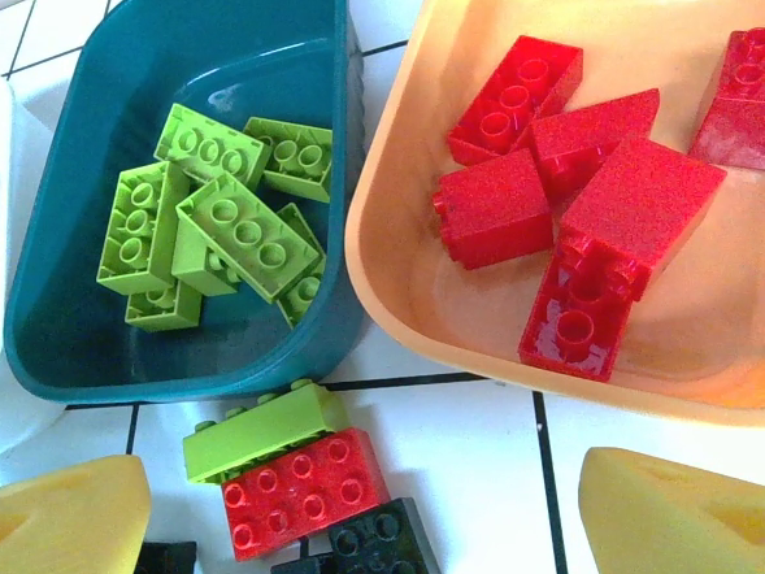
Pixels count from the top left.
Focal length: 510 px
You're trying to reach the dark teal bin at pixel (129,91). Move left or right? Left
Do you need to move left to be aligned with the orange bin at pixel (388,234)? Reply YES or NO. NO
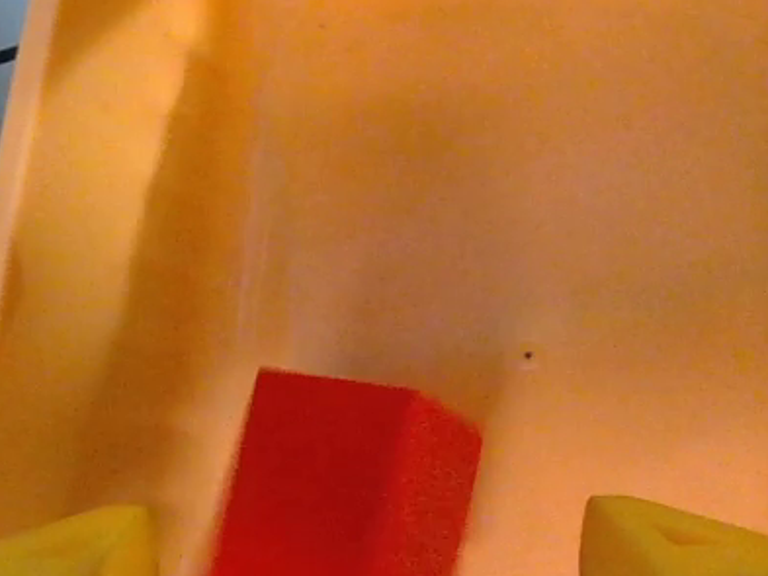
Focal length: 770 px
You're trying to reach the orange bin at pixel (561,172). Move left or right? Right
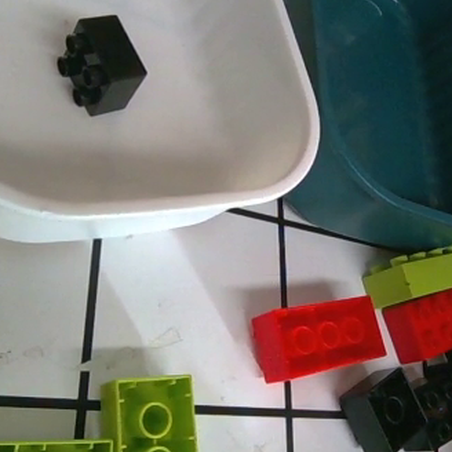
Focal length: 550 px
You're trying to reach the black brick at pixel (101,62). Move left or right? Left
